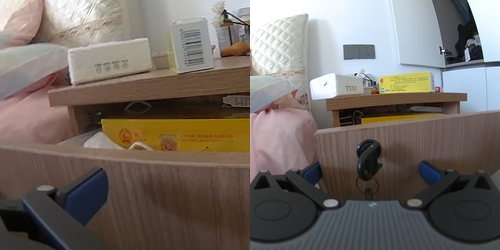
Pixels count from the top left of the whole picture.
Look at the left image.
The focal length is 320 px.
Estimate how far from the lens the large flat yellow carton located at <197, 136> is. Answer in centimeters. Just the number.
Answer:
39.4
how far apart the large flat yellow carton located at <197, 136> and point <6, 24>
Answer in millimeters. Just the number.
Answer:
771
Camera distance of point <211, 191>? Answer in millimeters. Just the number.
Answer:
124
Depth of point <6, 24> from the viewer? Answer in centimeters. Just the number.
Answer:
91.2
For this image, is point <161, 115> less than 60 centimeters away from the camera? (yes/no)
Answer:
yes
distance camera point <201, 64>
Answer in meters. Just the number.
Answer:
0.320
